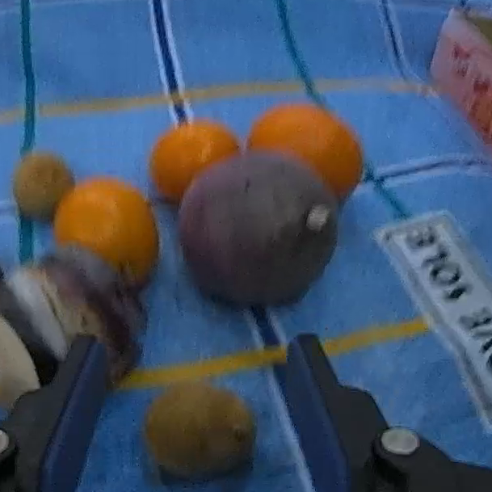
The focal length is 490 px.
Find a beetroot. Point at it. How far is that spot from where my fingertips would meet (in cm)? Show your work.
Where the fingertips would meet: pixel (193, 353), depth ≈ 13.1 cm
Beetroot: pixel (255, 220), depth ≈ 14.1 cm
Ahead = object depth - fingertip depth = 14.1 - 13.1 = 1.0 cm
Right of the fingertips ≈ 1.8 cm
Down from the fingertips ≈ -3.6 cm
Total distance = √(ahead² + right² + down²) = √(1.0² + 1.8² + (-3.6)²) = 4.1 cm
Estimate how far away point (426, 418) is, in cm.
13.5
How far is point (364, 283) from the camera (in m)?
0.175
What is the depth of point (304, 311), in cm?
16.5
